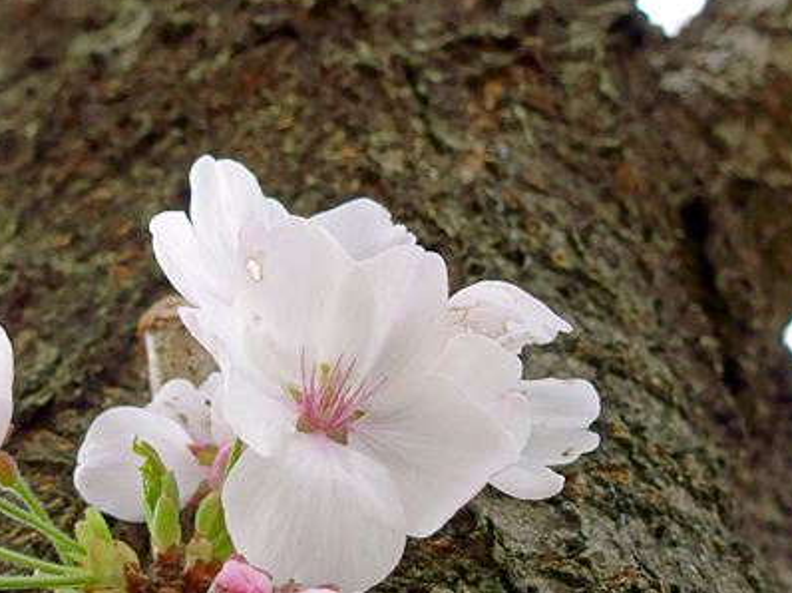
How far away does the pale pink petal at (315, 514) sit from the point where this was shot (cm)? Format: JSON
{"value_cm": 11.7}
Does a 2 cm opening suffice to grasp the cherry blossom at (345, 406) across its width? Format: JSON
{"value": false}
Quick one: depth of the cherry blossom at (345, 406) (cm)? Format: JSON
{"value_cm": 12.6}
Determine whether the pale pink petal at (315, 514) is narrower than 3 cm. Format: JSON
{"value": true}
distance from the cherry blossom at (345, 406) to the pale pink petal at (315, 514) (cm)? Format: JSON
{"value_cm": 1.5}
